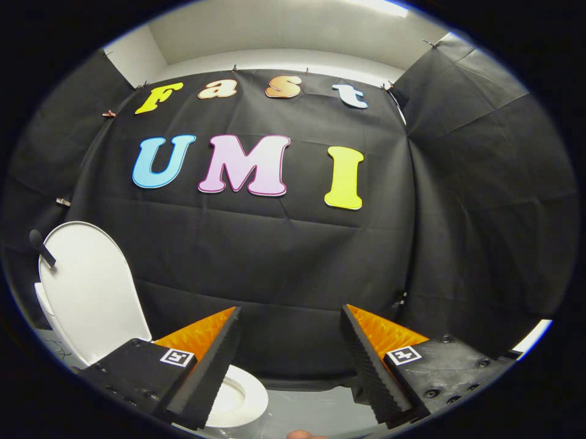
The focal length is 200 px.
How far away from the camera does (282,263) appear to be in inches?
27.61

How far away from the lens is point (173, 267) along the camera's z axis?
66.1cm

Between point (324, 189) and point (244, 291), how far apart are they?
55.6 cm

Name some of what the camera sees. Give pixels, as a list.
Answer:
- white seat ring (239, 399)
- dark knob-like handle (41, 247)

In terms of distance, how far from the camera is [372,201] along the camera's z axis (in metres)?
0.836

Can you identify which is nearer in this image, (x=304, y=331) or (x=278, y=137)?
(x=304, y=331)

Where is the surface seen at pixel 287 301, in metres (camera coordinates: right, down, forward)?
(-0.021, 0.336, 0.661)

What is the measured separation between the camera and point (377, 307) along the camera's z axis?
28.30 inches

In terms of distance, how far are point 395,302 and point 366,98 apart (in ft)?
4.744

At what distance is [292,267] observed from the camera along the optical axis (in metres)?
0.701

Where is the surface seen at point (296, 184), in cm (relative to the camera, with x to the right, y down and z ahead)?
(1.3, -16.4, 80.1)

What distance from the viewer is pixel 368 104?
41.45 inches

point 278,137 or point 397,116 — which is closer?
point 278,137

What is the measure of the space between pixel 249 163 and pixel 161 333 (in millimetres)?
914

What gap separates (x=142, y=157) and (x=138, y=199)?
290 mm

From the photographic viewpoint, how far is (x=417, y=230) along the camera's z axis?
0.874m

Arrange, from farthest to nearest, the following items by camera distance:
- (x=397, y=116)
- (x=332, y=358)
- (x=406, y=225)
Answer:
(x=397, y=116), (x=406, y=225), (x=332, y=358)

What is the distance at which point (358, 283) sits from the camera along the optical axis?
0.717 metres
